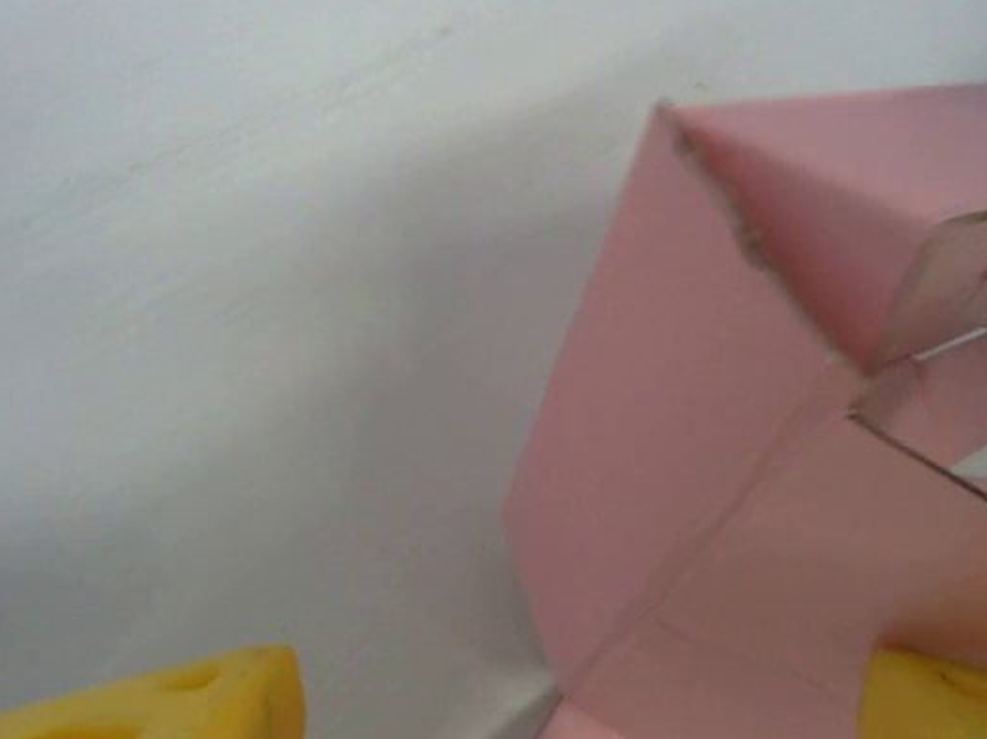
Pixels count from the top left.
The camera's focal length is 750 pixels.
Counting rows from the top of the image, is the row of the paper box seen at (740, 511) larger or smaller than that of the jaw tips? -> Smaller.
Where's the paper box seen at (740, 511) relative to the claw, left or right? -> Right.
